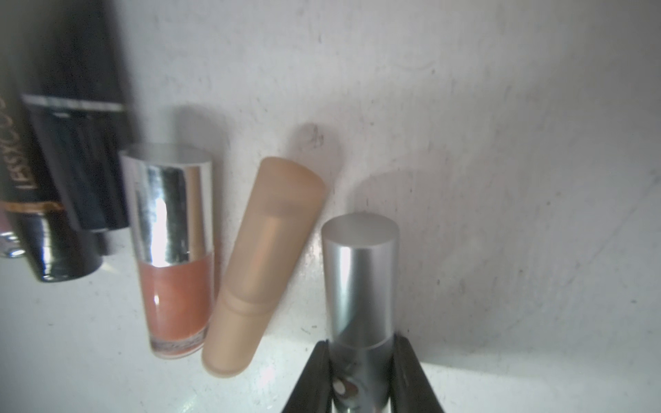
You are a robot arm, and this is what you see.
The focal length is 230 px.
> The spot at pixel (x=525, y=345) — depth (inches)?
About 3.4 in.
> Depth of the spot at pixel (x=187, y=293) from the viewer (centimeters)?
About 8.6 cm.
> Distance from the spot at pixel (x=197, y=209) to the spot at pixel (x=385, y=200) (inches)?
About 2.4 in.
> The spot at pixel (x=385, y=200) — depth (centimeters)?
About 7.5 cm.
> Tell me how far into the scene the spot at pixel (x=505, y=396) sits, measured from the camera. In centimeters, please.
About 9.6 cm.
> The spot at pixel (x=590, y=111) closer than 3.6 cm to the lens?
No.
